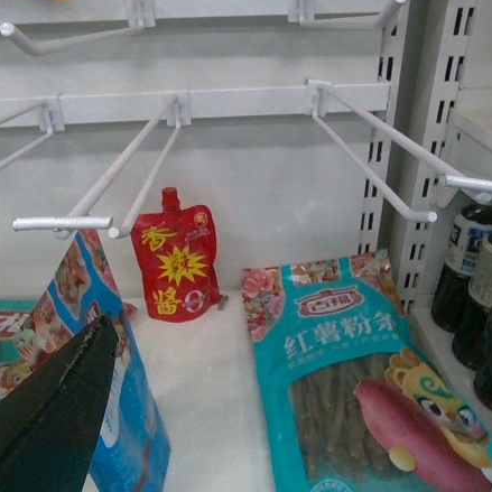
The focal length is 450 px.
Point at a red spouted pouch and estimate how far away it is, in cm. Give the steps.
Pixel: (178, 268)
Edges: (138, 260), (215, 247)
Span in the image = sqrt((215 - 138)^2 + (260 - 247)^2) = 78 px
Real span: about 9.2 cm
Distance from the camera = focal length * real span / span in the image = 450 * 9.2 / 78 = 53.1 cm
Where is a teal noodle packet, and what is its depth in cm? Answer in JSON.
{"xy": [367, 391], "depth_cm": 41.0}
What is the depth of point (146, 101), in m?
0.46
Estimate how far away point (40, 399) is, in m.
0.07
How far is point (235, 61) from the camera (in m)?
0.46
